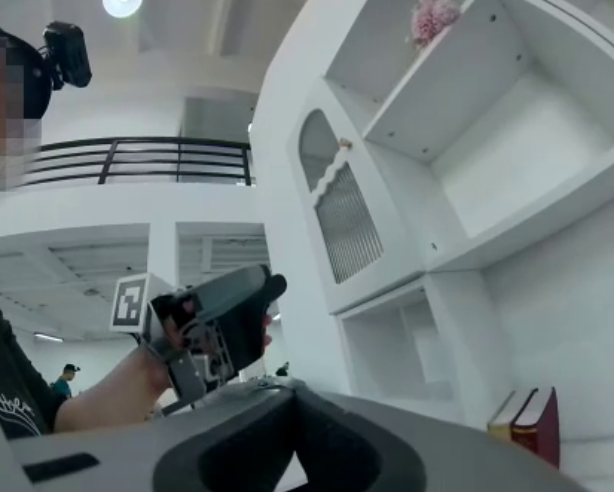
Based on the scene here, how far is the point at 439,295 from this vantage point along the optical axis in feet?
1.07

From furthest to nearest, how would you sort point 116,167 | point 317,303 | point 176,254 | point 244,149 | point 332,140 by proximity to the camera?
point 244,149, point 116,167, point 176,254, point 317,303, point 332,140

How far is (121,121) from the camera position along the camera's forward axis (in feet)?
8.16

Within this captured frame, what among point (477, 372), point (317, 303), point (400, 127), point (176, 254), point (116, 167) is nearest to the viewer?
point (477, 372)

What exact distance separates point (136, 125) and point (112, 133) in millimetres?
348

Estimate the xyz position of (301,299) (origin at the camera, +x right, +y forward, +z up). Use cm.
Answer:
(-3.5, 131.9, -32.1)

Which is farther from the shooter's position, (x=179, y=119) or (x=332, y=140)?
(x=179, y=119)

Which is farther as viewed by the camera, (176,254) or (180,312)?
(176,254)

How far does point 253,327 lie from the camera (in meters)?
0.24

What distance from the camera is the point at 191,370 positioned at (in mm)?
179

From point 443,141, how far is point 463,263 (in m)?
0.34

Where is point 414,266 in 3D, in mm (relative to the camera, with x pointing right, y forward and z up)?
(173, 343, -30)

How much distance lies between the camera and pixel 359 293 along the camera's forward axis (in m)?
0.46

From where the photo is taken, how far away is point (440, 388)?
454 millimetres

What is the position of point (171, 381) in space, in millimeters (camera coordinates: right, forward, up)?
(-139, 180, -136)

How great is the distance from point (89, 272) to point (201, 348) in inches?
138.44

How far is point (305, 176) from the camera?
0.70 meters

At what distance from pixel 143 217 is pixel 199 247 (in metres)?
0.91

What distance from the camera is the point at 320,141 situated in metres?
0.62

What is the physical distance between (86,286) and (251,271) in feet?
13.05

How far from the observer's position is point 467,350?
0.997 feet

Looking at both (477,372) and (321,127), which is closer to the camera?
(477,372)

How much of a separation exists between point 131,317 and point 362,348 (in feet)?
1.64
